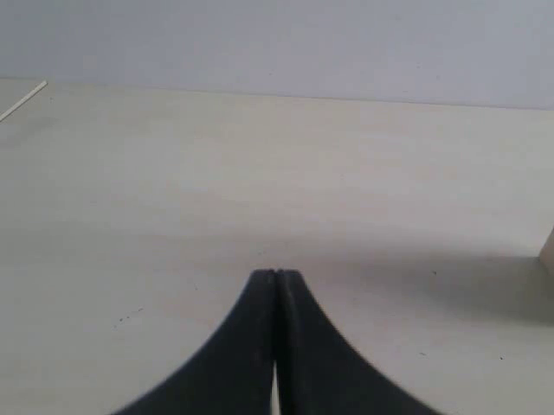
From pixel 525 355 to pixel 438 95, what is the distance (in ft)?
1.489

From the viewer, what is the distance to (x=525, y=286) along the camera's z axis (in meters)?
0.363

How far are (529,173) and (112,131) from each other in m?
0.520

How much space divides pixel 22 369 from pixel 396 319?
266 mm

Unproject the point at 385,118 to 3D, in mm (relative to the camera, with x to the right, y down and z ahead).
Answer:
(161, -102, 624)

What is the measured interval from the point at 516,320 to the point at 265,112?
41.2 cm

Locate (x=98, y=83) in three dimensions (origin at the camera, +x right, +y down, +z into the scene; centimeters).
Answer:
(-28.0, -16.6, 68.0)

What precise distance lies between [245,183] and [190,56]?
277mm

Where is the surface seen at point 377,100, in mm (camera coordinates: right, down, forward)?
(162, -139, 676)

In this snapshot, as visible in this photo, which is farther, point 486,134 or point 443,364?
point 486,134

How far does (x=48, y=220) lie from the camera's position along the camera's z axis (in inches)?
16.11

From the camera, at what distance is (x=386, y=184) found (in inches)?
19.00

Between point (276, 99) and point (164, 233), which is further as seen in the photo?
point (276, 99)

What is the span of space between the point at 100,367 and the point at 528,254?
14.64 inches

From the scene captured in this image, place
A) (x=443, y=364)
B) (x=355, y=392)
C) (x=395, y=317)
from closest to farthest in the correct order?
1. (x=355, y=392)
2. (x=443, y=364)
3. (x=395, y=317)

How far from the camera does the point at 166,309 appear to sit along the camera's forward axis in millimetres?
329

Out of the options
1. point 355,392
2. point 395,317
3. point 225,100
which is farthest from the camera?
point 225,100

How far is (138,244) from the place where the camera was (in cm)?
38.8

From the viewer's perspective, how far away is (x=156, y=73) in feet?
2.182

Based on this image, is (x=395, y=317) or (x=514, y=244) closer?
(x=395, y=317)

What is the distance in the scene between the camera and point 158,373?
11.31 inches

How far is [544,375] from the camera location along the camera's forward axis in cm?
29.6

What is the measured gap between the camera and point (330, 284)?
35.7 cm
